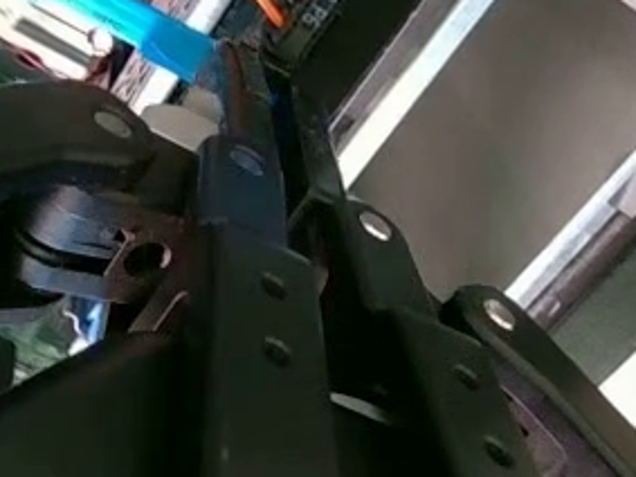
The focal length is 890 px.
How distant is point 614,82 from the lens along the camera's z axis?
0.210 meters

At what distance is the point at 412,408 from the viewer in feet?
0.315

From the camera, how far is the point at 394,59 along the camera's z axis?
0.167m

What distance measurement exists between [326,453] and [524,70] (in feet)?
0.626

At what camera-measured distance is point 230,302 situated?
0.090 meters

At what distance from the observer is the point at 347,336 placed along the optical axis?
11.3 cm

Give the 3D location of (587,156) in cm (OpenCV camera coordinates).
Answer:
(6.0, -1.9, 20.9)

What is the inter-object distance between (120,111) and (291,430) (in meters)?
0.054

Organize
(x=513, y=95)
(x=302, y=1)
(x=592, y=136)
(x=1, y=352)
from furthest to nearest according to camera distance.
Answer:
(x=1, y=352) > (x=513, y=95) > (x=592, y=136) > (x=302, y=1)

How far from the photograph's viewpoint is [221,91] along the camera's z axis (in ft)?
0.456

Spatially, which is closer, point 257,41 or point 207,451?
point 207,451

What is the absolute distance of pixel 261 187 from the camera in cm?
11.9

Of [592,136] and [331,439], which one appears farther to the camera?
[592,136]

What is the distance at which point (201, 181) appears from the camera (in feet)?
0.378

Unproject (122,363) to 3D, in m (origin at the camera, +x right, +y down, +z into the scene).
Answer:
(-0.019, 0.012, 0.087)

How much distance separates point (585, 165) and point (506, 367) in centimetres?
10.3

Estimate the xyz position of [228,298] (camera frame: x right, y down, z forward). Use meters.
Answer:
(-0.009, 0.006, 0.091)

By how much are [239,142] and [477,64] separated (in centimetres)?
16.5

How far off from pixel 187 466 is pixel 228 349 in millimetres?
13

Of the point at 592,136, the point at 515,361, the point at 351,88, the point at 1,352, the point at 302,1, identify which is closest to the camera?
the point at 515,361

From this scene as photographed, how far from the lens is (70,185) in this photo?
0.105 meters

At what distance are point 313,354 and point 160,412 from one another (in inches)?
0.64

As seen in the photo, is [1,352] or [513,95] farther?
[1,352]
